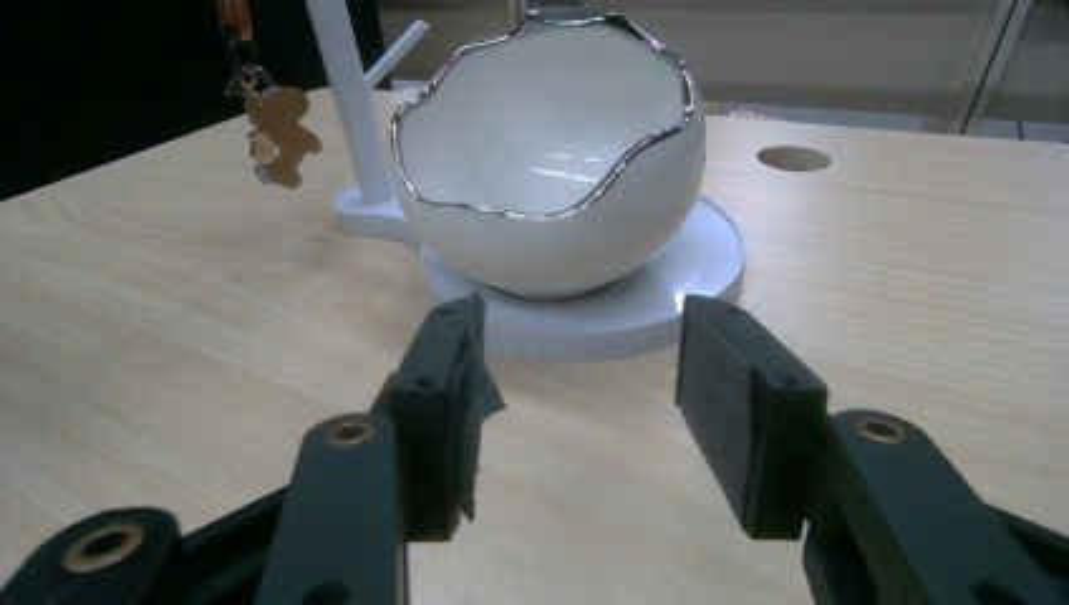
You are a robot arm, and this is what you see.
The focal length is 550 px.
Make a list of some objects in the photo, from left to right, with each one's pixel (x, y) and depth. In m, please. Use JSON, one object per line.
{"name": "brown bear keychain", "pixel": [281, 142], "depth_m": 0.305}
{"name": "white ceramic bowl", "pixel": [550, 157], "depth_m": 0.282}
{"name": "white round stand", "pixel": [641, 311], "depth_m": 0.235}

